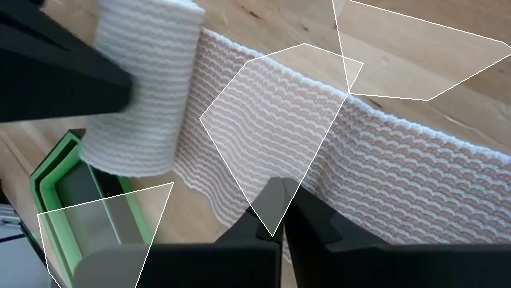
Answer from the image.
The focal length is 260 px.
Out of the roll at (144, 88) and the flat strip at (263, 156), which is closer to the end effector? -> Of the roll at (144, 88) and the flat strip at (263, 156), the one with less distance to the fingertips is the flat strip.
